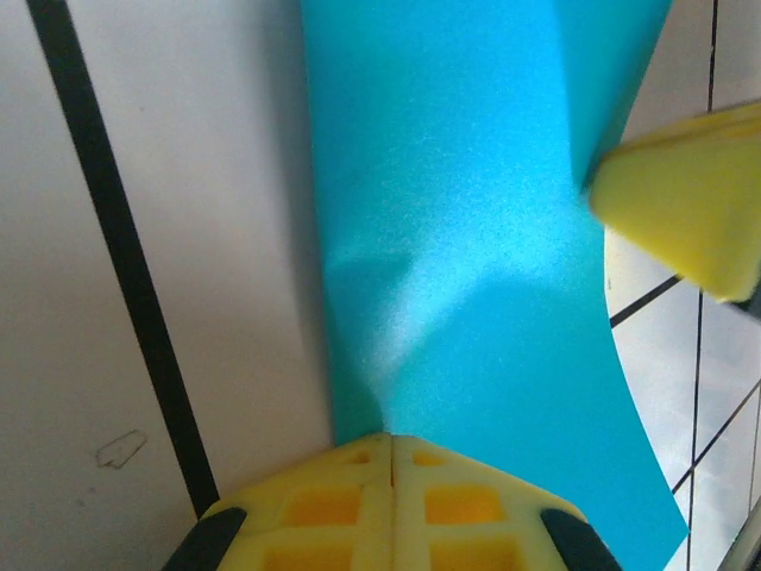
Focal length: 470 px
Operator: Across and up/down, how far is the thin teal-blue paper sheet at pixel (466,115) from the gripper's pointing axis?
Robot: 1.6 centimeters to the right and 6.2 centimeters up
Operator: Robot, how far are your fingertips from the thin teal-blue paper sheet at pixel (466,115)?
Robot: 6.9 centimeters
